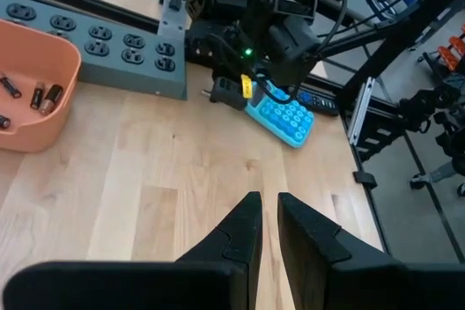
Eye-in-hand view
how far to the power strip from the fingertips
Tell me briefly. Measured from the fingertips, the power strip is 42.9cm away.
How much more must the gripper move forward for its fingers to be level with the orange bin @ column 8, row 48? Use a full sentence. The remaining forward travel before the fingers are even with the orange bin @ column 8, row 48 is 28.9cm.
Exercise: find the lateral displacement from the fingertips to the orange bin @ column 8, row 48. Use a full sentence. The lateral offset of the orange bin @ column 8, row 48 from the gripper fingertips is 31.9cm to the left.
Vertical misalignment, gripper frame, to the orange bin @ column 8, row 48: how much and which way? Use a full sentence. Relative to where the jaws point in the wrist view, the orange bin @ column 8, row 48 is 5.9cm up.
